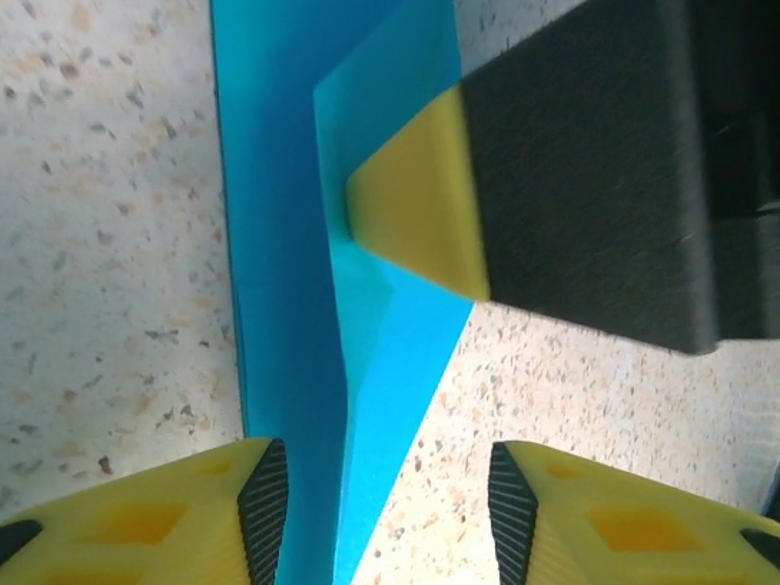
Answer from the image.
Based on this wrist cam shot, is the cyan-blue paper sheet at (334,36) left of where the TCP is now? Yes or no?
yes
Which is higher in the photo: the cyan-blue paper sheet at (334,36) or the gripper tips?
the cyan-blue paper sheet at (334,36)
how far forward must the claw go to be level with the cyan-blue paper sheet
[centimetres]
9.6 cm
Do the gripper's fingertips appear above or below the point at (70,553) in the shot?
above
